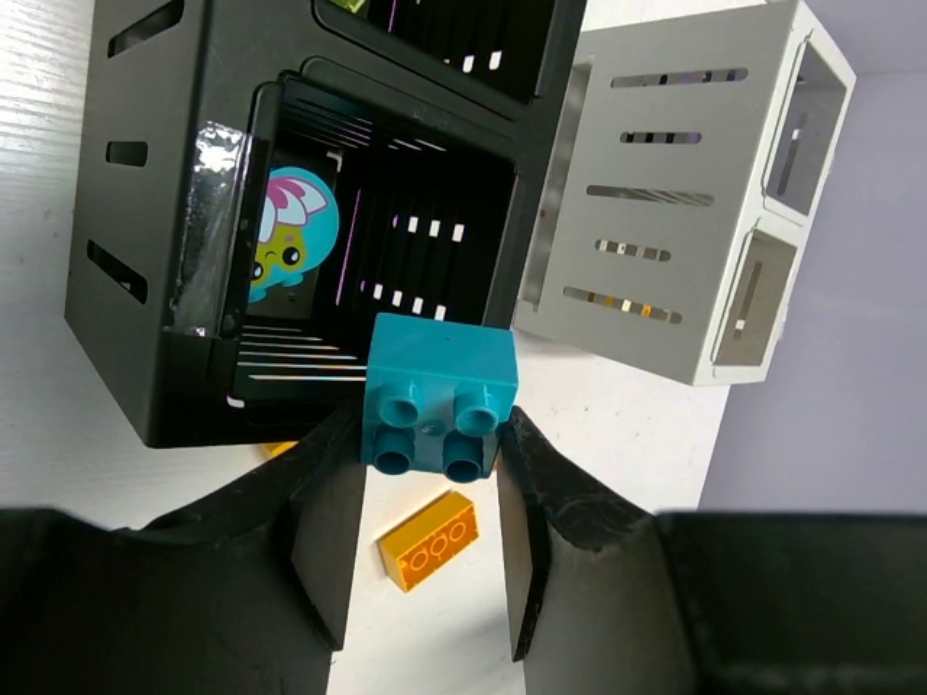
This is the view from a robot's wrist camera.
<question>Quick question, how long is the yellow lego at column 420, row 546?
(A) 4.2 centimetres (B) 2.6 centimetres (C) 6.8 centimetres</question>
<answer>C</answer>
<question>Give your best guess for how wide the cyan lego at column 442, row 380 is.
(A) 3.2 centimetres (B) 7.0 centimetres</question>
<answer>A</answer>
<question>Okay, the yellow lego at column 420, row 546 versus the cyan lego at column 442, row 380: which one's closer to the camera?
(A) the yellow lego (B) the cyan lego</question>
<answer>B</answer>
